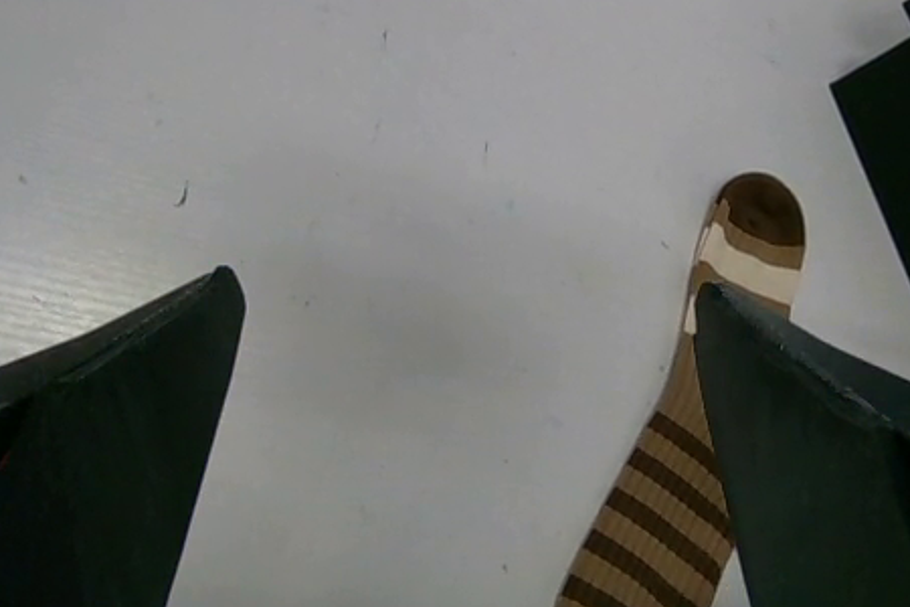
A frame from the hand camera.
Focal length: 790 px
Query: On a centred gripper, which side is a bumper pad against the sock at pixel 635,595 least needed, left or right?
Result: left
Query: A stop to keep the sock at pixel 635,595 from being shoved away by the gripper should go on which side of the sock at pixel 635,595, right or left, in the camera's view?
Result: right
